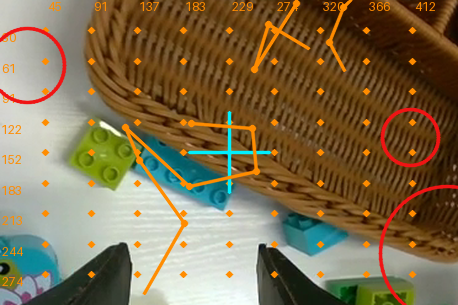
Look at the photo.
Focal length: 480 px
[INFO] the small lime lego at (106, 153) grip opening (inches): 1.3
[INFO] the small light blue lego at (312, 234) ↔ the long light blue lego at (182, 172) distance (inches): 3.8
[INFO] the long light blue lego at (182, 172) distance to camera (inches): 11.4
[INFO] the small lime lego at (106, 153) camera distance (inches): 10.9
